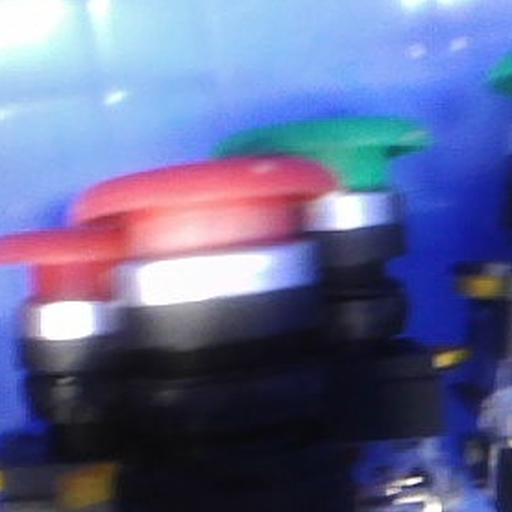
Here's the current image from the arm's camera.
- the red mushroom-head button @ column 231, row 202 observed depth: 12.1cm
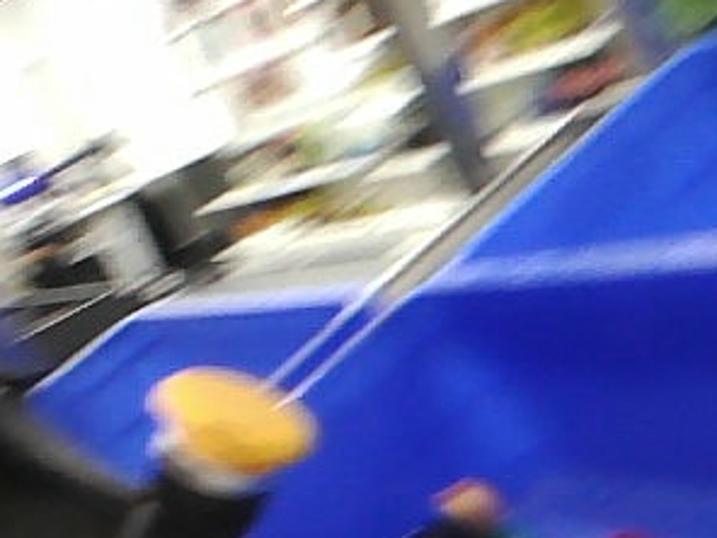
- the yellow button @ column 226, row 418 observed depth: 27.2cm
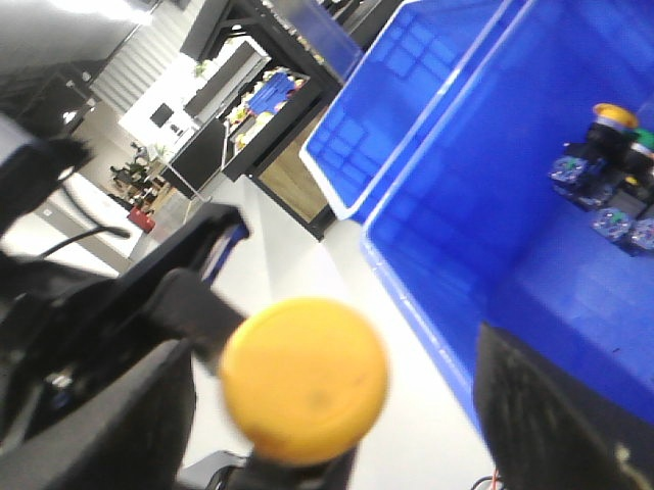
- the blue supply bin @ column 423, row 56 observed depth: 91.4cm
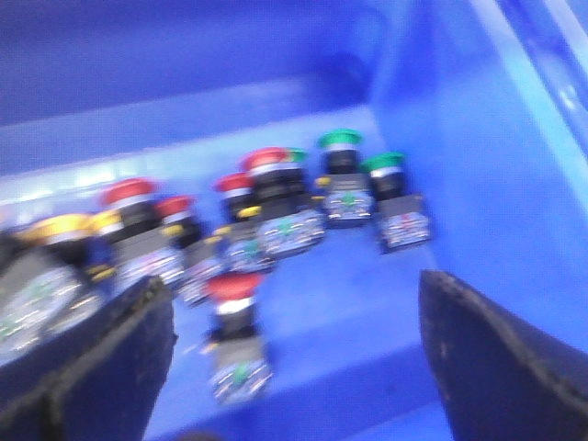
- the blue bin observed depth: 35.9cm
